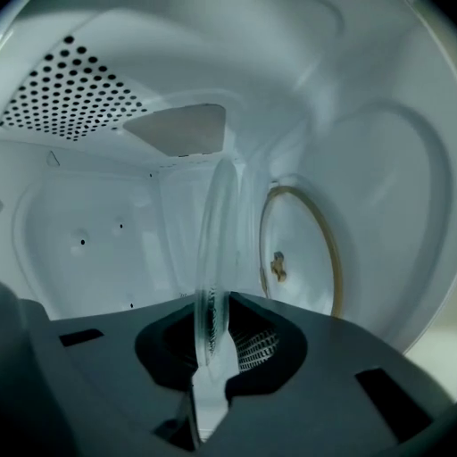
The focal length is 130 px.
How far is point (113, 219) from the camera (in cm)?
15.5
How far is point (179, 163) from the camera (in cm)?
19.3
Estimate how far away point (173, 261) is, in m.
0.274
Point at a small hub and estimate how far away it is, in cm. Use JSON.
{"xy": [277, 266], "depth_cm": 15.6}
